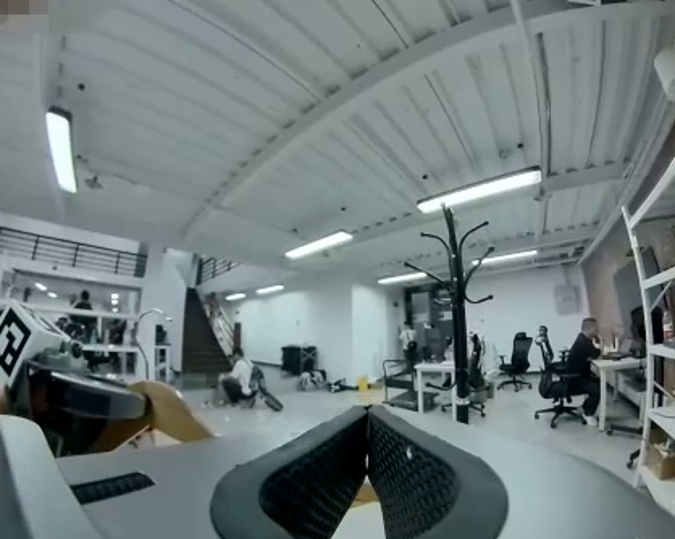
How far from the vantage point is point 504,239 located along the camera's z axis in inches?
156.73

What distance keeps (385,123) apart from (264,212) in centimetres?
210.0

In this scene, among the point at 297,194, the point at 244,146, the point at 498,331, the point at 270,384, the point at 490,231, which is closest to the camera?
the point at 244,146

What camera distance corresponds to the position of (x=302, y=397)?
14.545 feet

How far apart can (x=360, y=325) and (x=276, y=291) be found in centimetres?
237.4

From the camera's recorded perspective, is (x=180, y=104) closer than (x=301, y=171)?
Yes

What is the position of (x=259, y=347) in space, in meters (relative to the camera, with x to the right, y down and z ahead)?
(-2.091, 2.032, 6.121)

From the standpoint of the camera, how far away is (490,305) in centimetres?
477.9

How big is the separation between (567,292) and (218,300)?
807.0cm

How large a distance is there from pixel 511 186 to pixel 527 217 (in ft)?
6.10

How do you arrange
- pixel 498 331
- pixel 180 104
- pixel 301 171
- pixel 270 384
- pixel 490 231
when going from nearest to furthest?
pixel 180 104 < pixel 301 171 < pixel 490 231 < pixel 498 331 < pixel 270 384

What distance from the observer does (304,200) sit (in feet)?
10.09

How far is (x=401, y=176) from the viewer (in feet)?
8.20

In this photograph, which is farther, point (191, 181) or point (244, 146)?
point (191, 181)

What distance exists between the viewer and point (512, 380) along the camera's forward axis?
380.3cm

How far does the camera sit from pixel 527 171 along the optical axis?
5.331 ft

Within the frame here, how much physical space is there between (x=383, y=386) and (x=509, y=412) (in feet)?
9.12

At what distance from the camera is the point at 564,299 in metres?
3.77

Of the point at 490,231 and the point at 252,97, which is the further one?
the point at 490,231

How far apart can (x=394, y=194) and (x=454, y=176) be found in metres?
0.74

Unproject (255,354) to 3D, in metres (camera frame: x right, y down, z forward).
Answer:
(-2.204, 2.223, 6.147)

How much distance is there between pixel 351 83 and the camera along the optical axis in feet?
4.80

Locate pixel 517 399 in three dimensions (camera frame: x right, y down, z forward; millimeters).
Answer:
(2952, 2132, 3048)
